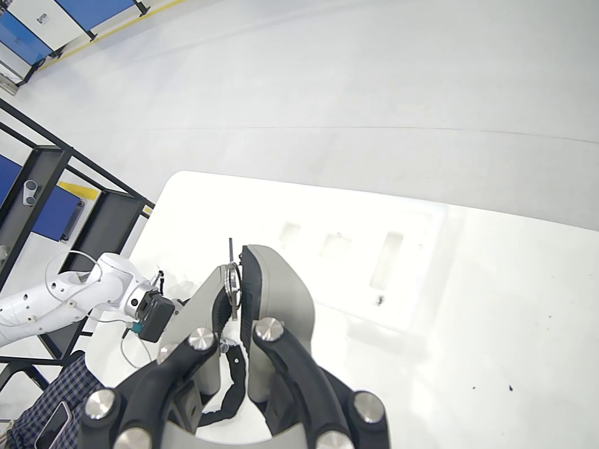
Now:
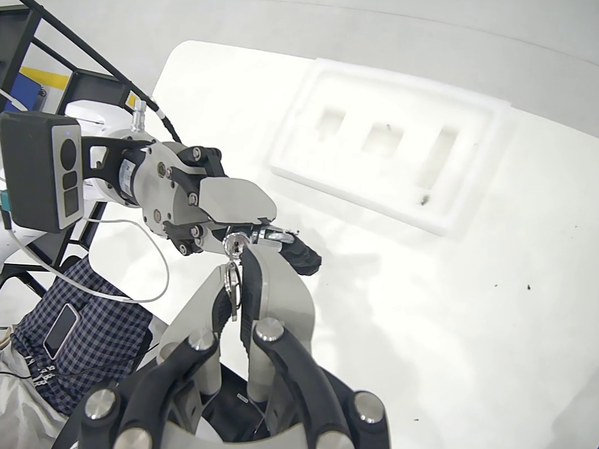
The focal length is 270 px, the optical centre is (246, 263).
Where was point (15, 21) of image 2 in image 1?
[53, 156]
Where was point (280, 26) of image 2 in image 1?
[273, 145]
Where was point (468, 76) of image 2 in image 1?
[443, 169]
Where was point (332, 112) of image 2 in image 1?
[292, 224]
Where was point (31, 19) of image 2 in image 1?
[63, 157]
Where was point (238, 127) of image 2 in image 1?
[218, 238]
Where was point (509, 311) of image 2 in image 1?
[492, 416]
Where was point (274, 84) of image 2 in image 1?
[247, 202]
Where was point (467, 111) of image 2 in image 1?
[409, 216]
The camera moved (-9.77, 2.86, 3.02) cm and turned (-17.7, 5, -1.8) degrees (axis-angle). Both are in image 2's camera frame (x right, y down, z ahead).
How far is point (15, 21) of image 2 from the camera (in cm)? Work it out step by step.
Match in image 1: (53, 156)
Lens distortion: too large to triangulate
Depth ≈ 69.1 cm
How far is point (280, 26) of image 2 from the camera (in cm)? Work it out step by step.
Match in image 1: (273, 145)
Lens distortion: too large to triangulate
Depth ≈ 116.2 cm
